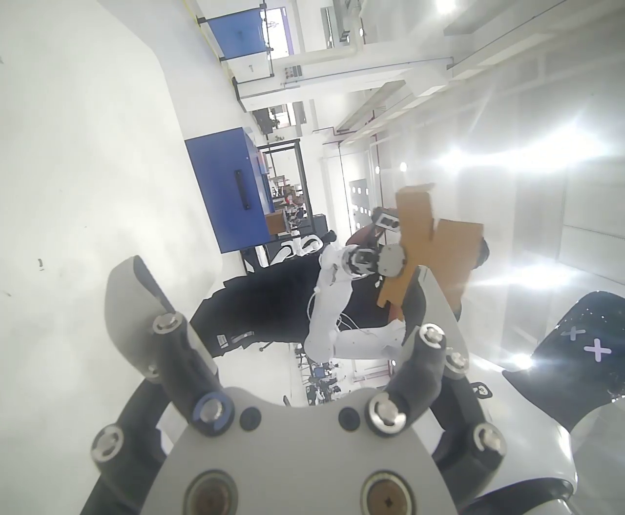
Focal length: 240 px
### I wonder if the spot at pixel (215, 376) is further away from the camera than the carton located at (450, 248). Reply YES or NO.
NO

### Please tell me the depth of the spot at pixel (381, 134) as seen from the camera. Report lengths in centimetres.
744.3cm

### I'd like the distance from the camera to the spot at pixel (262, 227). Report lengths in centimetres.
88.4cm

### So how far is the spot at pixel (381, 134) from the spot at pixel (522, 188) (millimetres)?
4538mm

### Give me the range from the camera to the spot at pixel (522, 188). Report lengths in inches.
163.4in

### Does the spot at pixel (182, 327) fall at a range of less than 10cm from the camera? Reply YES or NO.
YES

